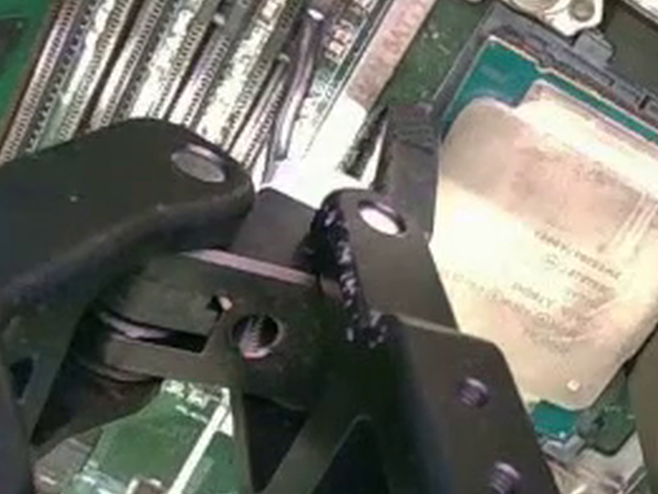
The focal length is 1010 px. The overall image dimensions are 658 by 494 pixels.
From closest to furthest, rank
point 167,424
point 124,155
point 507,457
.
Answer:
point 507,457 → point 124,155 → point 167,424

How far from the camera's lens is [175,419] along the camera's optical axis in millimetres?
179

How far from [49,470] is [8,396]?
12.3 cm

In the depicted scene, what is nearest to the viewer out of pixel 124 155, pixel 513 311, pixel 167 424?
pixel 124 155

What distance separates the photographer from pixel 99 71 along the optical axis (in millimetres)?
152

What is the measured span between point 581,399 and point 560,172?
0.040m

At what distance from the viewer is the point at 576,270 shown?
0.142 metres

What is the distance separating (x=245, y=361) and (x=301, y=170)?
53mm

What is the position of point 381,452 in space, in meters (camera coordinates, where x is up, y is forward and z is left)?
(-0.017, 0.083, -0.004)

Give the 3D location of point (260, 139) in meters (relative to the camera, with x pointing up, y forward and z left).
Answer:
(0.016, 0.154, 0.010)

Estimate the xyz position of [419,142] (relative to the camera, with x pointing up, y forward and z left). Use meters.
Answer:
(0.014, 0.135, -0.012)

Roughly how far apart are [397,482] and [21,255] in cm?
3.5

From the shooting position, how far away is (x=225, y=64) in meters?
0.150

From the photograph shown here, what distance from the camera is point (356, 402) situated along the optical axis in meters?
0.092

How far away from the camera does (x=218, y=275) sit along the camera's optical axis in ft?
0.333

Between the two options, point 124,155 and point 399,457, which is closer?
point 399,457

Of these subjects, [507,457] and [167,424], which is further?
[167,424]

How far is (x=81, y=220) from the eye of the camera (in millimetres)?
91

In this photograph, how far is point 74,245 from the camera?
0.288 feet

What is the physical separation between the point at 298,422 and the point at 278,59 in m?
0.060

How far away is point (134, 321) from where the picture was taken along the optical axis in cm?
10.3

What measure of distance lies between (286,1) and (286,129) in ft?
0.061

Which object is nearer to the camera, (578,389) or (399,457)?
(399,457)
